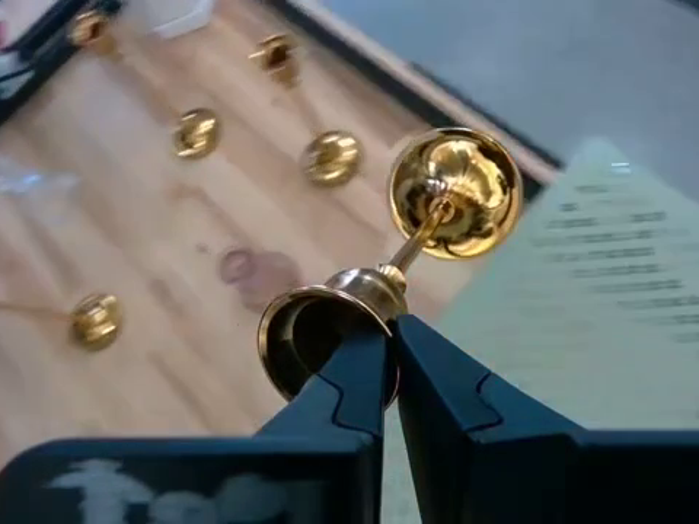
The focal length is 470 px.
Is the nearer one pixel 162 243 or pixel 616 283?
pixel 616 283

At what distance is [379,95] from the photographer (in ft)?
1.82

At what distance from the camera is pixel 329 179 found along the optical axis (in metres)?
0.53

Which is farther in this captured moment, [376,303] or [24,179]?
[24,179]

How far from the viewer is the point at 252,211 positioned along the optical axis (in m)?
0.55

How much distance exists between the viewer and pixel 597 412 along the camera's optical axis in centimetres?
29.7

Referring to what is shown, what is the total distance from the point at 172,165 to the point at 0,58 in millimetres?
317

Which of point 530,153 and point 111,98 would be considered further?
point 111,98

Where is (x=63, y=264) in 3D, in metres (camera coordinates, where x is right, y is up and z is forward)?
(-0.354, -0.003, 0.585)

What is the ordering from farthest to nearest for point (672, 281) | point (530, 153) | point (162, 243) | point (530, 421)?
1. point (162, 243)
2. point (530, 153)
3. point (672, 281)
4. point (530, 421)

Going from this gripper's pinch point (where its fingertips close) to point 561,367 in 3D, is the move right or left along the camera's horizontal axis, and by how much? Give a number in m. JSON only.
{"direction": "right", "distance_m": 0.127}

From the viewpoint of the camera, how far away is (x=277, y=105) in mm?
580

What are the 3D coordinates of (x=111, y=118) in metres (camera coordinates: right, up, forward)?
(-0.315, 0.190, 0.626)

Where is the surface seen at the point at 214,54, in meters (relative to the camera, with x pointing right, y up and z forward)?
(-0.176, 0.272, 0.618)

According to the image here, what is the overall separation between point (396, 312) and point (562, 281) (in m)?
0.25

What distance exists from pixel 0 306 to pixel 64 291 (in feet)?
0.30

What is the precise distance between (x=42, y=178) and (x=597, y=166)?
2.136 feet

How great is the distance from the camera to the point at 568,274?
31.8 cm

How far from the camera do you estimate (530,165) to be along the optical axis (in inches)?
19.80

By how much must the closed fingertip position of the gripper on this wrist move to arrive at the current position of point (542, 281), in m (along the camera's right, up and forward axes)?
(0.120, 0.005, 0.212)

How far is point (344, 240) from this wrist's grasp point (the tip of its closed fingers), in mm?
414

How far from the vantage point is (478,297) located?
0.33 m

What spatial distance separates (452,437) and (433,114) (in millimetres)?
504

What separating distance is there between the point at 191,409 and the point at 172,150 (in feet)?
1.03

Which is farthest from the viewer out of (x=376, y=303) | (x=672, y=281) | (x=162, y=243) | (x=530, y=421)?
(x=162, y=243)

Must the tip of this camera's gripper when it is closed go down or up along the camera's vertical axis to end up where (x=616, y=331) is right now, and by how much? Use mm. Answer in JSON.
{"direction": "down", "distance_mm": 27}

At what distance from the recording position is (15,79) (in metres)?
0.65
